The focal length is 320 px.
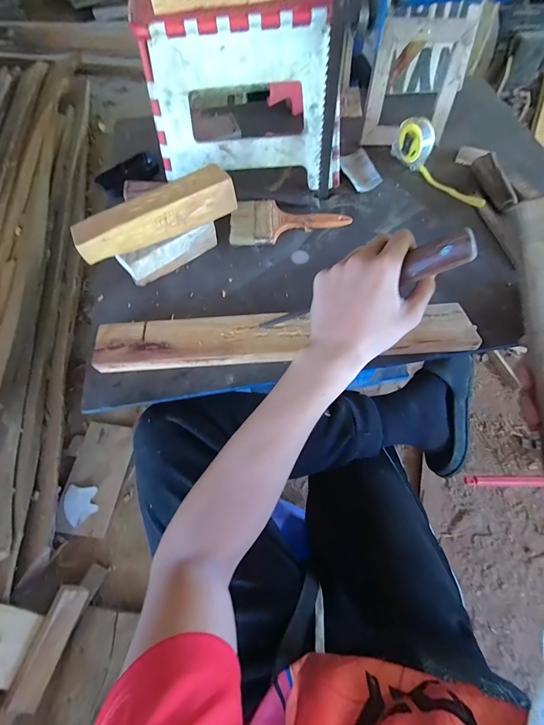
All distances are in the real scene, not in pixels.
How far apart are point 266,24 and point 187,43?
0.10 metres

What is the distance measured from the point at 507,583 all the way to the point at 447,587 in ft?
2.27

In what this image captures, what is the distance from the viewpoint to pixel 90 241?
0.37 m

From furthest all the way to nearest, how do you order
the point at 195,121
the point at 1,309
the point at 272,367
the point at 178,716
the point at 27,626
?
the point at 1,309 > the point at 27,626 > the point at 195,121 > the point at 272,367 > the point at 178,716

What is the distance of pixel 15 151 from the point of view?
4.231 ft

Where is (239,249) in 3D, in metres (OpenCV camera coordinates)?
(-0.049, -0.175, 0.490)

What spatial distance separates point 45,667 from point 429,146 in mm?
1432

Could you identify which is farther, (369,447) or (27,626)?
(27,626)

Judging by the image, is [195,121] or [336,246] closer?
[336,246]

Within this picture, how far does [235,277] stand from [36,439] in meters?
0.95

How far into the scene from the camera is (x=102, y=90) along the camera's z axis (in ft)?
6.17

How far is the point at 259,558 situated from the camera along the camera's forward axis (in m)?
0.41

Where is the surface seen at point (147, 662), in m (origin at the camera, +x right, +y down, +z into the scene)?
(-0.081, 0.196, 0.207)

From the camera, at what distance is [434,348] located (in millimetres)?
395

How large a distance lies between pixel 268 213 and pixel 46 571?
1.15 m

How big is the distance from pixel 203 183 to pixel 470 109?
585 millimetres

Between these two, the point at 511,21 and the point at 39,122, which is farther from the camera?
the point at 39,122

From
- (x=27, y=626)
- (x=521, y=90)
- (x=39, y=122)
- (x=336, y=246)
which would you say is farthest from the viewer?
(x=39, y=122)

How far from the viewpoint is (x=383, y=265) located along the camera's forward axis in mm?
267

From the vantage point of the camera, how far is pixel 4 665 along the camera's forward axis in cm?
77.3

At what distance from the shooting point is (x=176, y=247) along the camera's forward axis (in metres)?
0.44

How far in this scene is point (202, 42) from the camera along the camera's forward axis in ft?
1.28

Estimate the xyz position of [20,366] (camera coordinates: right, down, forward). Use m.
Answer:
(-0.806, 0.012, 1.018)
